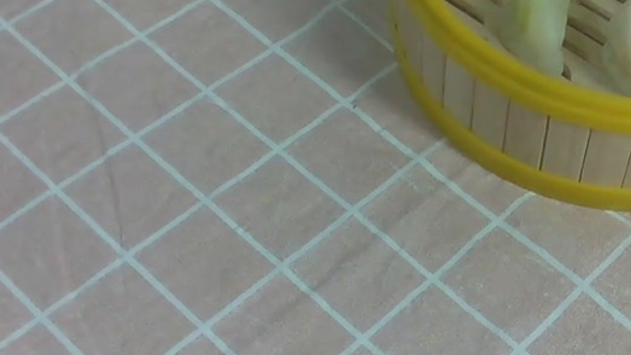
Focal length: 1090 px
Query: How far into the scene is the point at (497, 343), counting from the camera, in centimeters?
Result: Roughly 42.5 cm.
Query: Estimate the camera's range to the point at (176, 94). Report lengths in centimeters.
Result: Looks like 51.5 cm.
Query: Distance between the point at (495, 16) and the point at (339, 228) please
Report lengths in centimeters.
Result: 12.4 cm or so.
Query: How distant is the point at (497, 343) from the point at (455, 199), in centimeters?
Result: roughly 7.1 cm
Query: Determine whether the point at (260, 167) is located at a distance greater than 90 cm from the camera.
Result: No.
